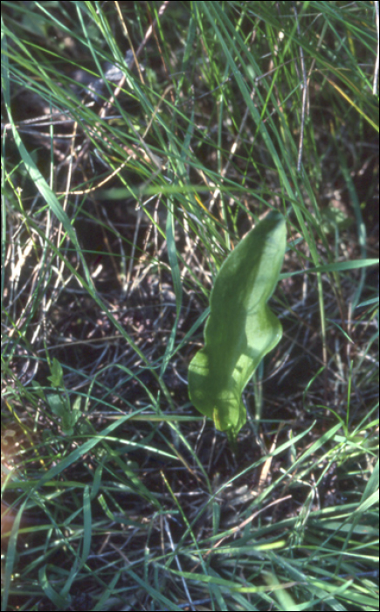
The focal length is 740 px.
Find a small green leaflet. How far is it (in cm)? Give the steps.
Pixel: (239, 325)
Edges: (217, 428), (271, 212)
Size in the image = √((271 − 217)² + (428 − 212)²) = 223 px
Physical size ≈ 8.8 cm
Depth = focal length × physical size ÷ size in the image = 740 × 8.8 ÷ 223 = 29.2 cm
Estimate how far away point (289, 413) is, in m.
0.352
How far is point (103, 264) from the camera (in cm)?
38.2
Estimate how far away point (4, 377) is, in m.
0.333
